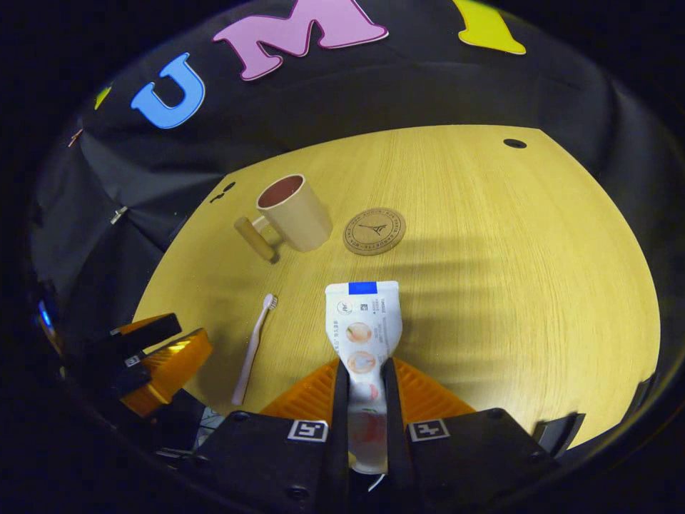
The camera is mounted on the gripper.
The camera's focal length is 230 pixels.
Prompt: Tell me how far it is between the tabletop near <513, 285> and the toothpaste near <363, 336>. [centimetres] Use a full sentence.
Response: The Euclidean distance from the tabletop near <513, 285> to the toothpaste near <363, 336> measures 19 centimetres.

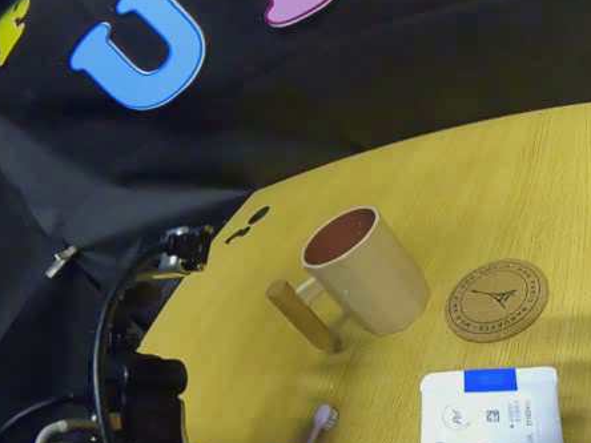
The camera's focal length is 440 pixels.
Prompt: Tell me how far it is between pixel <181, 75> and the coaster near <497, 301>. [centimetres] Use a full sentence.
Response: The Euclidean distance from pixel <181, 75> to the coaster near <497, 301> measures 74 centimetres.

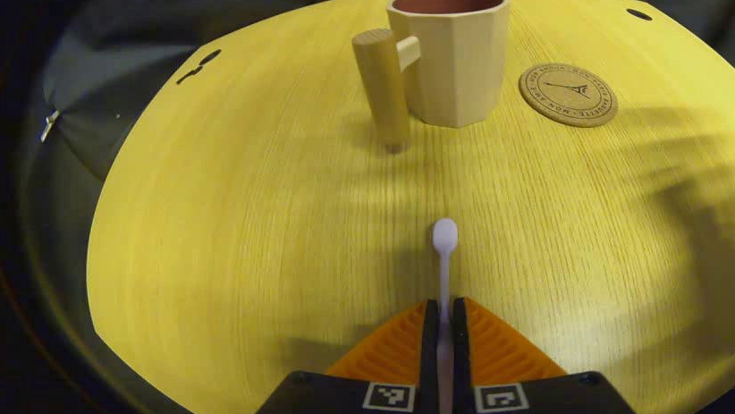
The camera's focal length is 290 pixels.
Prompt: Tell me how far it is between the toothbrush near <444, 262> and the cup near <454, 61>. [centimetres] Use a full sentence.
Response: The Euclidean distance from the toothbrush near <444, 262> to the cup near <454, 61> measures 13 centimetres.

